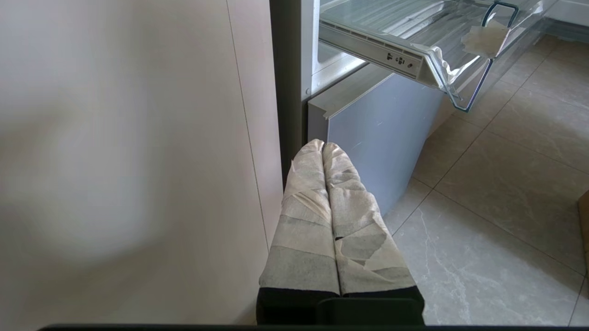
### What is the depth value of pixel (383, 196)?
About 1052 mm.

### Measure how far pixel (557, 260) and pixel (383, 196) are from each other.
I'd say 762 mm.

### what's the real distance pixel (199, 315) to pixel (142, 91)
Somewhere around 584 mm.

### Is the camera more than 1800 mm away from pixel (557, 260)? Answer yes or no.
No.

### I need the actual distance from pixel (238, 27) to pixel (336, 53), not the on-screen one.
Close to 224 mm.

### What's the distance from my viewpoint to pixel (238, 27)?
That's 382 mm.

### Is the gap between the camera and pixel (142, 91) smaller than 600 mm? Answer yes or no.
Yes.

